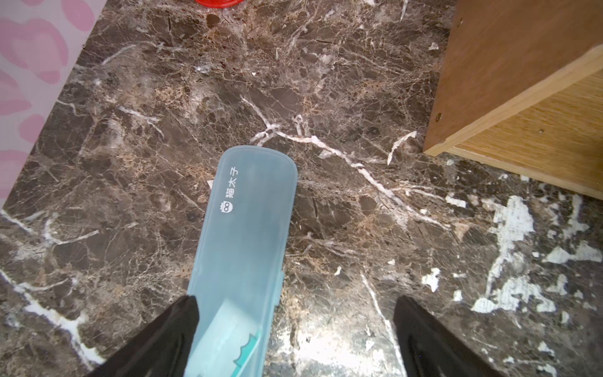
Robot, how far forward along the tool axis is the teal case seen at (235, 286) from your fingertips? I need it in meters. 0.06m
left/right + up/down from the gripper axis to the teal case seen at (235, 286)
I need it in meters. left: 0.05m and down: 0.06m
